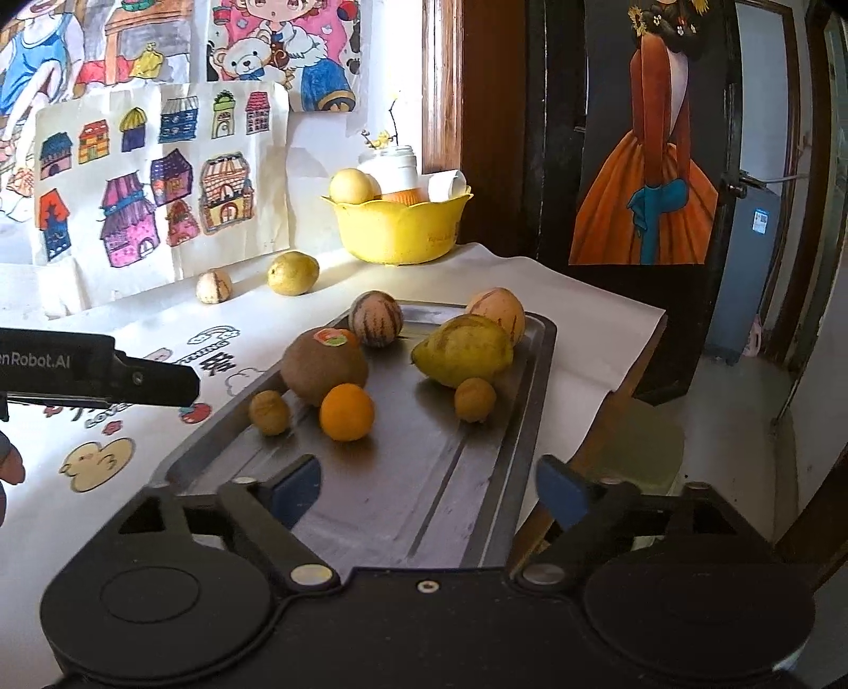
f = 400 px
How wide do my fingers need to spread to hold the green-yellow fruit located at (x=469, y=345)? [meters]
Somewhere near 0.057 m.

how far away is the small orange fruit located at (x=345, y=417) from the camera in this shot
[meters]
0.229 m or so.

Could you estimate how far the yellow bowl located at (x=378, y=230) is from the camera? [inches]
I'd say 18.9 in.

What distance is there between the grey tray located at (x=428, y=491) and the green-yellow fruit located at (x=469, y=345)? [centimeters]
Roughly 9.6 cm in a straight line.

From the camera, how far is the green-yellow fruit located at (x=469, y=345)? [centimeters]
25.2 cm from the camera.

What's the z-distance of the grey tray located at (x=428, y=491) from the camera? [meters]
That's 0.206 m.

